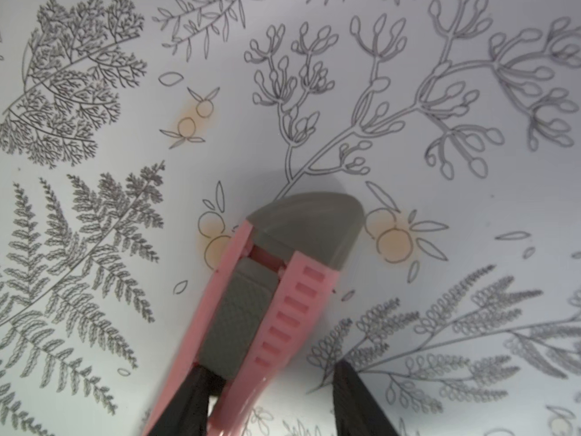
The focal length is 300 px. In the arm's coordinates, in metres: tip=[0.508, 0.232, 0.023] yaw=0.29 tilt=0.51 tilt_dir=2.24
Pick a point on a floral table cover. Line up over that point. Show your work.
Floral table cover: pixel (481, 265)
Going straight down, the gripper lands at: (269, 380)
Error right in the image ≈ 0.064 m
Error up in the image ≈ 0.036 m
Image right, in the arm's axes = (cos(yaw), sin(yaw)) = (cos(0.29), sin(0.29)) = (0.958, 0.286)
Image up, in the arm's axes = (-sin(yaw), cos(yaw)) = (-0.286, 0.958)
Move = error right × image right + error up × image up = 0.064 × (0.958, 0.286) + 0.036 × (-0.286, 0.958) = (0.051, 0.053) m
New position = tip + move = (0.508, 0.232) + (0.051, 0.053) = (0.559, 0.285) m
Distance to move = √(0.051² + 0.053²) = 0.074 m
Lined up to begin with (within 0.02 m)? 0.074 ≥ 0.02, so no
